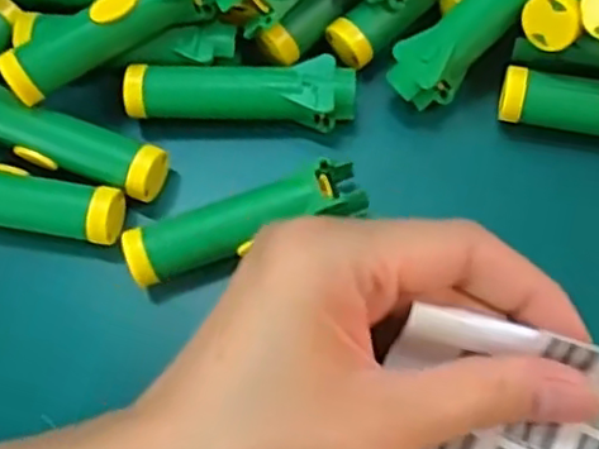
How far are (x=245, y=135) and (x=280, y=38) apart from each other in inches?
1.52

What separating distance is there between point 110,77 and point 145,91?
0.01 m

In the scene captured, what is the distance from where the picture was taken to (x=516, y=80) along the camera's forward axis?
27.3cm

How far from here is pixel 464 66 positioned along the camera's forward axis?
0.28m

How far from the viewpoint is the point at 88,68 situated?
28.3 cm

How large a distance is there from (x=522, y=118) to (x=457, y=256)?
0.276 feet

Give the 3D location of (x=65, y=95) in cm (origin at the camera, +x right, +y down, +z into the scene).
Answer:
(-8.3, -4.6, 28.5)

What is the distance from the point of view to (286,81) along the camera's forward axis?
27.9cm

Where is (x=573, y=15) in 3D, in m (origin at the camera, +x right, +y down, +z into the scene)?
(0.087, -0.067, 0.252)

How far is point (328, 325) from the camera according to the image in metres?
0.20

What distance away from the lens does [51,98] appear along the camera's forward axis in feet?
0.93

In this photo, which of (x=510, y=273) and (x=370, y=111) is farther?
(x=370, y=111)

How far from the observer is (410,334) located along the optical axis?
0.22m

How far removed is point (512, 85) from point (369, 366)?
121 mm

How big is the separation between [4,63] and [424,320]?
0.16 m

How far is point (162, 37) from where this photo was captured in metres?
0.29

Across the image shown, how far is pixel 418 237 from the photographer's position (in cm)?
21.2

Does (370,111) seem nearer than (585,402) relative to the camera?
No

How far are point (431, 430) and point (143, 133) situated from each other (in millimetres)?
152

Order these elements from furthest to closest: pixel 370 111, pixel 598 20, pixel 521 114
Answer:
pixel 370 111 > pixel 521 114 > pixel 598 20

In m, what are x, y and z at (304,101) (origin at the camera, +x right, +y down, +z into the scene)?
(0.002, -0.043, 0.278)

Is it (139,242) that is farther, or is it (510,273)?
(139,242)

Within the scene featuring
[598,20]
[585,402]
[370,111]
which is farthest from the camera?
[370,111]
